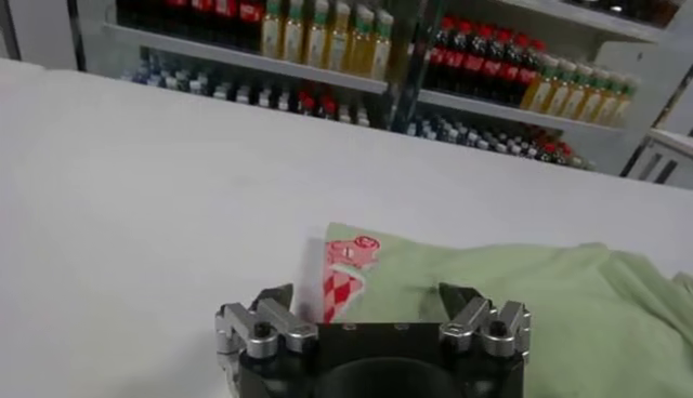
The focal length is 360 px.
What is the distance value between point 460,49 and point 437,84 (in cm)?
12.6

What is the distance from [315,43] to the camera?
1.057 m

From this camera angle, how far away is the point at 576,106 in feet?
4.197

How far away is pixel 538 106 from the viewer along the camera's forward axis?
126.3 centimetres

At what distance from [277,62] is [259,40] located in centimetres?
9.5

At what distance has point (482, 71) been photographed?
1.177 metres

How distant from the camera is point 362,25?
1.063 metres

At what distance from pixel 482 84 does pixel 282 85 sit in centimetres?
68.9

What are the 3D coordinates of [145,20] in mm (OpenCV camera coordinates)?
(-580, -518, 999)

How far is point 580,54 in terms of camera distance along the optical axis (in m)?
1.345

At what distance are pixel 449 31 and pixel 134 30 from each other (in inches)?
36.04

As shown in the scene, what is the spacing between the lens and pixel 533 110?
126.9 centimetres

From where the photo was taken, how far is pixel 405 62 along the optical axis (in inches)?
41.58

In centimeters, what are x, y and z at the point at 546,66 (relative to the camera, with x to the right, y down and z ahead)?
(66.4, -45.9, 119.0)

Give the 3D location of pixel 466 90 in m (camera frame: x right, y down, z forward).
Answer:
(0.399, -0.384, 1.214)

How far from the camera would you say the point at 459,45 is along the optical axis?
1121mm
